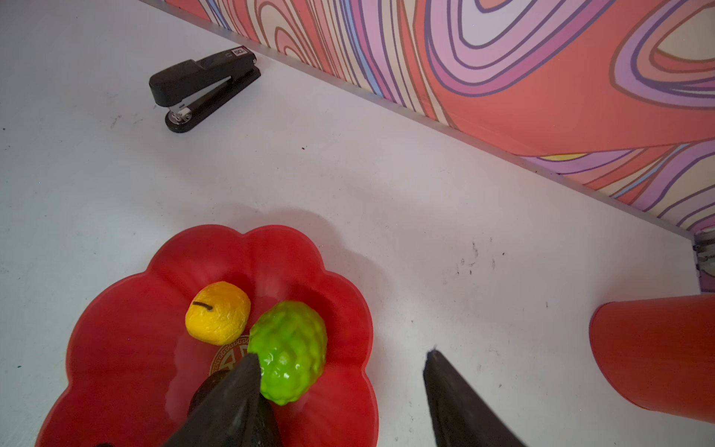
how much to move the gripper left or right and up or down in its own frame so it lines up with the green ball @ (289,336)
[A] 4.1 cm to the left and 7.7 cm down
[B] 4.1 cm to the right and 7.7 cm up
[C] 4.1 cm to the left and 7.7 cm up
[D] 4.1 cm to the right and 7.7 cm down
A
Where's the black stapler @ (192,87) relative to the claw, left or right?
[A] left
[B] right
A
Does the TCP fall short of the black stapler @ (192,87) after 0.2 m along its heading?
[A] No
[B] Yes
B
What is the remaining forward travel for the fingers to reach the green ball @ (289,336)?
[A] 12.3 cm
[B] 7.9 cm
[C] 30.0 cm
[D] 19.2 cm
B
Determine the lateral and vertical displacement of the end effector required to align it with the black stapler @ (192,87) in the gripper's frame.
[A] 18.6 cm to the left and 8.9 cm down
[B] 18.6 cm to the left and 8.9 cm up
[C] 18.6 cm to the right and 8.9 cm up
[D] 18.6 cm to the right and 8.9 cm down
B
